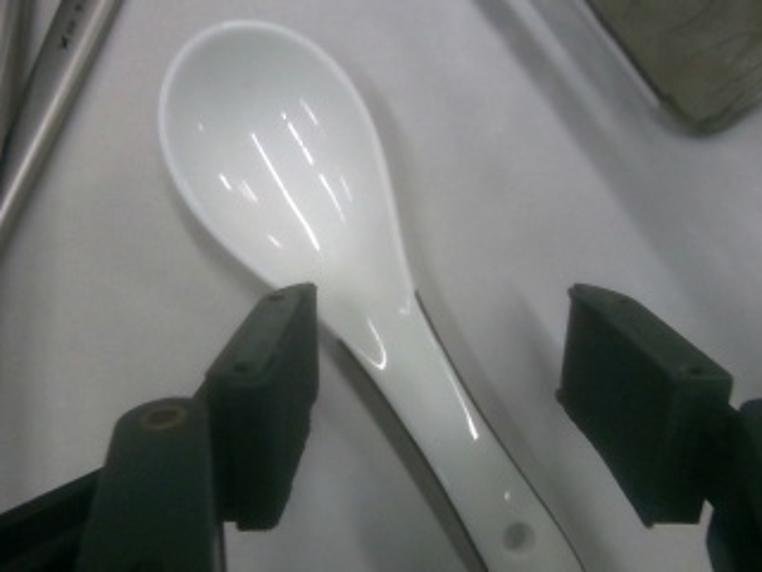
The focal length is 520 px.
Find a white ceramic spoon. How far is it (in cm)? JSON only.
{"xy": [270, 146], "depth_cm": 11.3}
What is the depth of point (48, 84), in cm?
12.4
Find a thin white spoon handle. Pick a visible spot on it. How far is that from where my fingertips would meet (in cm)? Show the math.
Where the fingertips would meet: pixel (435, 316), depth: about 11.2 cm
Thin white spoon handle: pixel (515, 532), depth: about 10.1 cm
Forward = object depth - fingertip depth = 10.1 - 11.2 = -1.1 cm
Right of the fingertips: about 1.5 cm
Down from the fingertips: about 4.2 cm
Distance = sqrt(forward^2 + right^2 + down^2) = sqrt((-1.1)^2 + 1.5^2 + 4.2^2) = 4.6 cm
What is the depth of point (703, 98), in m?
0.119
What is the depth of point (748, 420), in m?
0.062
